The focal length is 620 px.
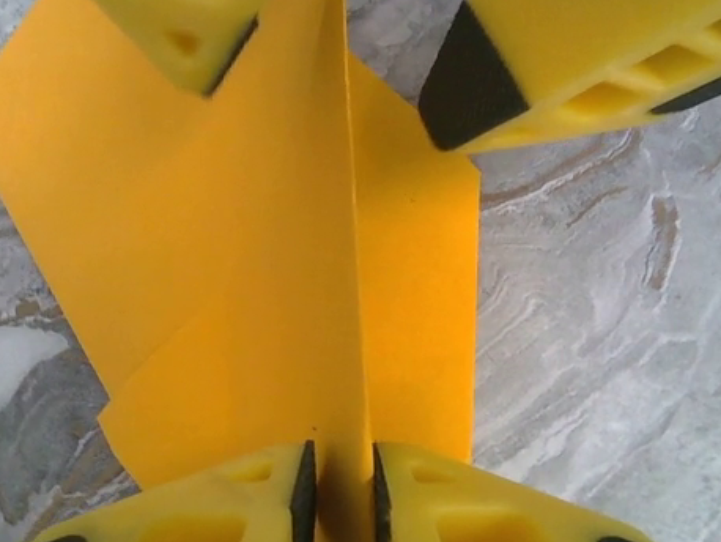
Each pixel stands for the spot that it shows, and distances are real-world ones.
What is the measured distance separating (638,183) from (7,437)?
15.3 cm

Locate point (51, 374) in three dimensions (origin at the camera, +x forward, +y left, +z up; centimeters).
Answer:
(13.3, 6.8, -2.3)

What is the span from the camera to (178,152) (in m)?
0.145

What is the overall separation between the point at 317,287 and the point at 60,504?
0.222ft

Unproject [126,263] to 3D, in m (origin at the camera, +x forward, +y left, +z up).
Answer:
(0.141, 0.054, 0.002)

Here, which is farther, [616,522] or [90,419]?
[90,419]

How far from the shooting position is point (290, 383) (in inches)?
4.73

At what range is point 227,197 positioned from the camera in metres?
0.140

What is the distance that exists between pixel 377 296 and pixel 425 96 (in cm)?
4.4

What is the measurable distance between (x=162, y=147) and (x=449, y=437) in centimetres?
9.3

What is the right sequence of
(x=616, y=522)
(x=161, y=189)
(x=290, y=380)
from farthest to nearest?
1. (x=161, y=189)
2. (x=290, y=380)
3. (x=616, y=522)

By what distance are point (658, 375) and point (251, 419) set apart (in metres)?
0.083

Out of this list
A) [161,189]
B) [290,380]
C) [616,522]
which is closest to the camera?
[616,522]

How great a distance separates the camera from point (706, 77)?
8.9 cm

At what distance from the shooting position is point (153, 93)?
0.148 metres

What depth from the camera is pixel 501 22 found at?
96 mm

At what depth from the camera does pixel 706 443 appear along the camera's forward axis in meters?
0.124

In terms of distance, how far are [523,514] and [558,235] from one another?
8.5cm

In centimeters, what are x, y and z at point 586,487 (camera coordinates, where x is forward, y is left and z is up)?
(12.1, -4.3, -4.1)

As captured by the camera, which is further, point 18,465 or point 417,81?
point 417,81

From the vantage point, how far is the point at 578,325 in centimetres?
13.4

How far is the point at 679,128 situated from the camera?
6.06 inches

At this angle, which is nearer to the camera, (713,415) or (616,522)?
(616,522)
